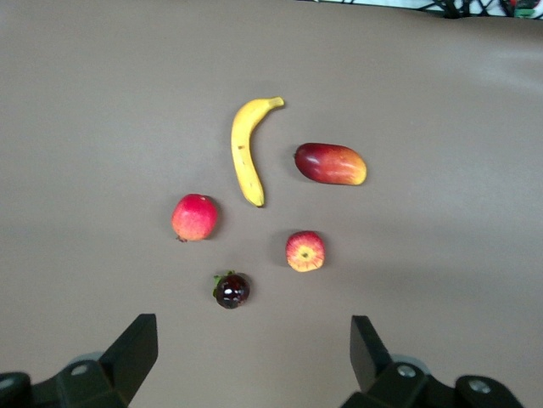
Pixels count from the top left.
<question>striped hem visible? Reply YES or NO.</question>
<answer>NO</answer>
<question>Find an apple. Give the pixel, then the depth in inches.</question>
<answer><305, 252>, 20.9 in</answer>
